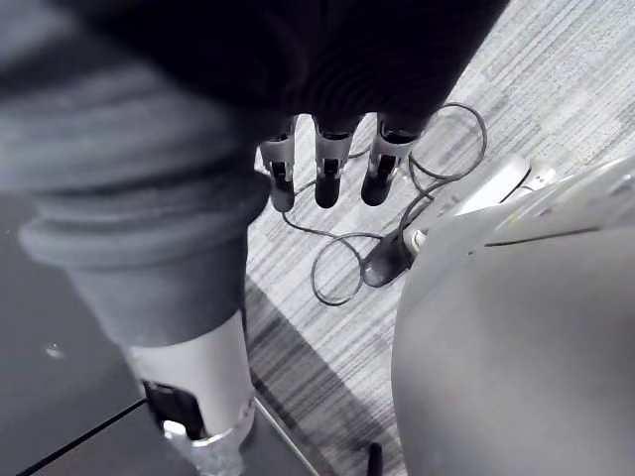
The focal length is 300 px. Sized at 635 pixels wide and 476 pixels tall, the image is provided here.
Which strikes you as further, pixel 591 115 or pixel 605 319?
pixel 591 115

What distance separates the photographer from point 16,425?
0.21m

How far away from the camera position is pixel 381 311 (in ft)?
1.80

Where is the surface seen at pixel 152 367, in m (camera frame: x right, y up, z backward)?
(-0.031, -0.024, -0.059)

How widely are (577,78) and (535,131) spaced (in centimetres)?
9.2

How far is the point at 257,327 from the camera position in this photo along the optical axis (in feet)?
2.02

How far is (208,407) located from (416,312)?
10.7cm

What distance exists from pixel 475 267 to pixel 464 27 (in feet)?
0.31

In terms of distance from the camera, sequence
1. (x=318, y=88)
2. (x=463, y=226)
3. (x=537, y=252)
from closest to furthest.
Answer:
(x=318, y=88)
(x=537, y=252)
(x=463, y=226)

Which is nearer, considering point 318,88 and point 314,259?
point 318,88

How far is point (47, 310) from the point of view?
0.28 meters

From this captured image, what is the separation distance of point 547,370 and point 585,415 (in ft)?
0.04

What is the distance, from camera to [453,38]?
6.3 cm

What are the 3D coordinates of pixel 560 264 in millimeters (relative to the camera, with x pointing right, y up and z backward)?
(77, -5, -92)

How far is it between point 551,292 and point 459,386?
3.9cm

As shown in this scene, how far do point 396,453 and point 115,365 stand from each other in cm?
51.8

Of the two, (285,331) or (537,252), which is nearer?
(537,252)

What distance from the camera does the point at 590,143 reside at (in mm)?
448

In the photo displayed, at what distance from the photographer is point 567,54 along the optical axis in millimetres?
445

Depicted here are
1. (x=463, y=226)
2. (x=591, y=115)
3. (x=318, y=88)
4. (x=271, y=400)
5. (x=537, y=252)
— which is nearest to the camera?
(x=318, y=88)

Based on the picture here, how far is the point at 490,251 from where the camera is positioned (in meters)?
0.13

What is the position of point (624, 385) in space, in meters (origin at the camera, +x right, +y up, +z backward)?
(0.067, -0.030, -0.062)

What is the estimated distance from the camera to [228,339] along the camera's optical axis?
63mm
